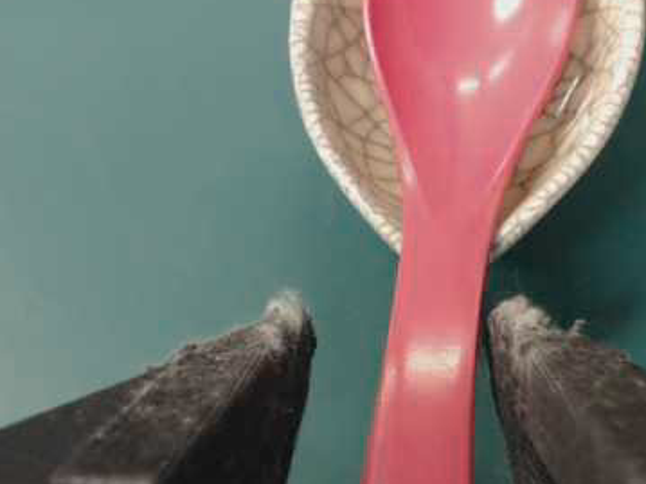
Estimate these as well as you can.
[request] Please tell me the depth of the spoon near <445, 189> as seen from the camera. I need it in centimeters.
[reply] 18.8 centimeters.
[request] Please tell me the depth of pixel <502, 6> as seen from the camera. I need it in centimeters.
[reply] 21.4 centimeters.
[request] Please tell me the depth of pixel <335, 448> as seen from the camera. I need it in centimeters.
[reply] 19.3 centimeters.
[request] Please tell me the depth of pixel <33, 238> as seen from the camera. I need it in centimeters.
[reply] 22.5 centimeters.
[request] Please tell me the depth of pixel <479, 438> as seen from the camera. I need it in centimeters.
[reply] 19.2 centimeters.
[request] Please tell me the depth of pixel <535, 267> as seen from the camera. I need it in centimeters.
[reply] 20.8 centimeters.
